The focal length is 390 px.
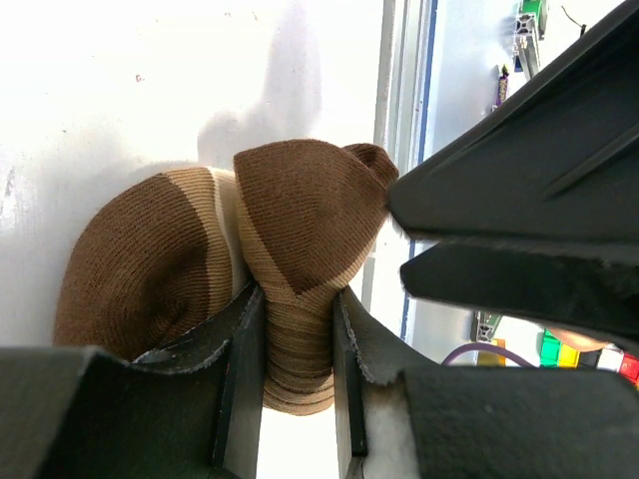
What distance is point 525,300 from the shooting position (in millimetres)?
139

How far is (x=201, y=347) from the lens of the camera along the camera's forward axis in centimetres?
8.2

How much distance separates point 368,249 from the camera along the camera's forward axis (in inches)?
4.86

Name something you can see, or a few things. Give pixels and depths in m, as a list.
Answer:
- brown-and-cream sock [301, 230]: 0.113 m

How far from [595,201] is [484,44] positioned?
46.9 centimetres

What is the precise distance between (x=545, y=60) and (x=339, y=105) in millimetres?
874

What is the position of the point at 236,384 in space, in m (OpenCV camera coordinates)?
(-0.017, 0.029, 0.081)

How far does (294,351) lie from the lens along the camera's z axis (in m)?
0.124

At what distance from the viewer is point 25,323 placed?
9.1cm

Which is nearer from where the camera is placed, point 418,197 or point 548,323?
point 418,197

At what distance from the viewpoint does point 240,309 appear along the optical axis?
108mm

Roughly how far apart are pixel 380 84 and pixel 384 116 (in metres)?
0.019

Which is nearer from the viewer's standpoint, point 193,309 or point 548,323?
point 193,309

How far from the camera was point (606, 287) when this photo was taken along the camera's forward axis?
13.5 cm

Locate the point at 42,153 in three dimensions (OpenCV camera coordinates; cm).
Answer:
(-6.3, -2.0, 8.9)

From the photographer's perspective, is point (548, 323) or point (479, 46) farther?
point (479, 46)

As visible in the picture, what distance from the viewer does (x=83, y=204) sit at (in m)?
0.098

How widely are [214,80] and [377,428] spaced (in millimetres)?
117
